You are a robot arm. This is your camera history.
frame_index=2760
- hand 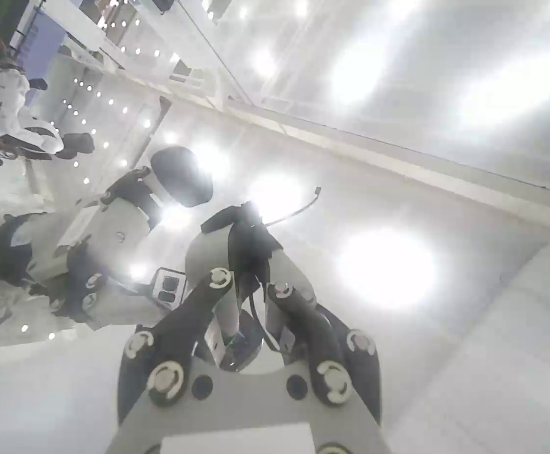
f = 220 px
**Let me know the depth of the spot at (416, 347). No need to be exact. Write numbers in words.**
one hundred ninety-seven centimetres

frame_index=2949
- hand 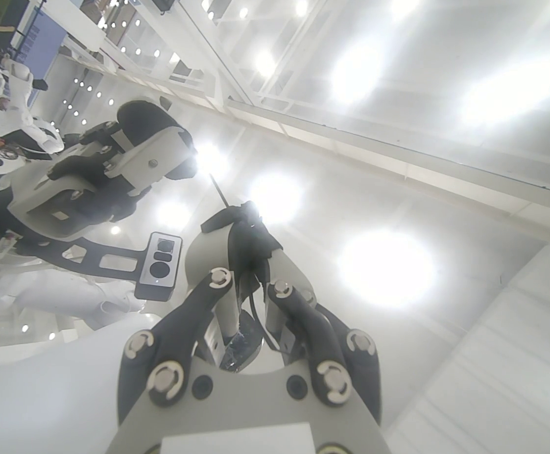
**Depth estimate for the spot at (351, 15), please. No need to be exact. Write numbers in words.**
three hundred twenty-five centimetres

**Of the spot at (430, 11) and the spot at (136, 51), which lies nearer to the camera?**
the spot at (430, 11)

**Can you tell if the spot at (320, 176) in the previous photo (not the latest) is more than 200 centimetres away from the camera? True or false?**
true

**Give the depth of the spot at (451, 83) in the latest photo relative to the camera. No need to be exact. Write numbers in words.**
two hundred forty-nine centimetres

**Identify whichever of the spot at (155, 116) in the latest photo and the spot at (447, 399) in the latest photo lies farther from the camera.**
the spot at (447, 399) in the latest photo

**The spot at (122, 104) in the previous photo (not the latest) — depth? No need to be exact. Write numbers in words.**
five hundred forty-one centimetres

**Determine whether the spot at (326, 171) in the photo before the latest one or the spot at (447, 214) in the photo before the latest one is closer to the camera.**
the spot at (447, 214) in the photo before the latest one

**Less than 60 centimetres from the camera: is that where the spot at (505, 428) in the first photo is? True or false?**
false

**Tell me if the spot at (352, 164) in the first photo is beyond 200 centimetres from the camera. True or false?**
true

